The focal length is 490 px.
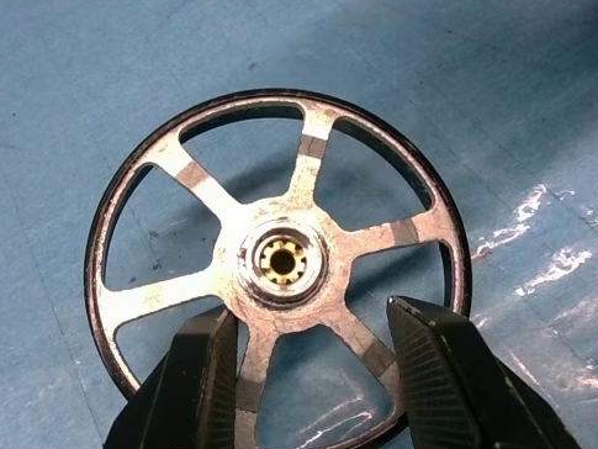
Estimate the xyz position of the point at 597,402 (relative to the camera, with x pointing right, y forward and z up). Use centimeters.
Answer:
(6.5, 10.8, -3.9)

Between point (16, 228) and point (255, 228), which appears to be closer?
point (255, 228)

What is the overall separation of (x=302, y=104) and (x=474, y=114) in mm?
57

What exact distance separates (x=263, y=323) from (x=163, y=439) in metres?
0.046

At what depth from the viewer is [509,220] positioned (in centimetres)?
12.9

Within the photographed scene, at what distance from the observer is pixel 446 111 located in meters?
0.147

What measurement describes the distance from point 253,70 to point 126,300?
0.306 feet

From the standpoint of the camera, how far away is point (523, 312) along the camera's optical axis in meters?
0.117

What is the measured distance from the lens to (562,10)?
0.159 metres

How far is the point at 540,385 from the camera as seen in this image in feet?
0.361

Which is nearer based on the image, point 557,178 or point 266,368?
point 266,368

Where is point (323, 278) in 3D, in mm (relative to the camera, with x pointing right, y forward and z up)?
(5, 110, -12)

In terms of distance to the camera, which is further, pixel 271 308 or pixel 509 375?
pixel 271 308

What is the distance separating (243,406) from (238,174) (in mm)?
67

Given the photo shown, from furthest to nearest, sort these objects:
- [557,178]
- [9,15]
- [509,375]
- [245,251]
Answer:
[9,15] > [557,178] > [245,251] > [509,375]

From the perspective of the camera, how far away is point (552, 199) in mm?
131

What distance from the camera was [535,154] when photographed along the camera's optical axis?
0.137 meters

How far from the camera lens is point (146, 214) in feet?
0.476

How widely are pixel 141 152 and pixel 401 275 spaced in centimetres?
6.9

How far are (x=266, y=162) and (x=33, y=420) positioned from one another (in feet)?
0.315

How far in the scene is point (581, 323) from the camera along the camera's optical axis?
0.115 m

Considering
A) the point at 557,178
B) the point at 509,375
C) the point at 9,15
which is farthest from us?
the point at 9,15

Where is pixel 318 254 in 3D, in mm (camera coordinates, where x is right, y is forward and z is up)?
(4, 109, -7)
